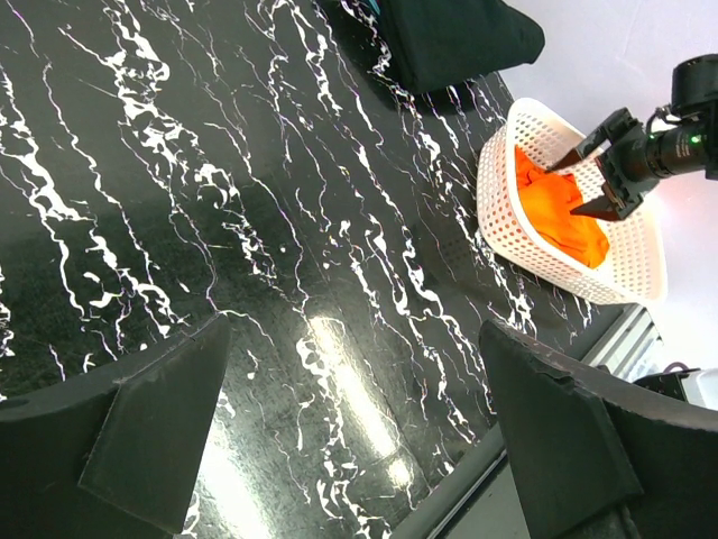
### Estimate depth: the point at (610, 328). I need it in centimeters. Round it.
72 centimeters

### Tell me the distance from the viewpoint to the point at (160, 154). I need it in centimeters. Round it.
40 centimeters

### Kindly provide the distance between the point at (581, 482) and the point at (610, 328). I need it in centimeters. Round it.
74 centimeters

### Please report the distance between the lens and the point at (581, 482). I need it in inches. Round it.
3 inches

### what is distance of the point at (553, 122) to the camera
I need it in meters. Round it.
0.64 meters

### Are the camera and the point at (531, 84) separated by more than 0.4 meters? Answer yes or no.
Yes

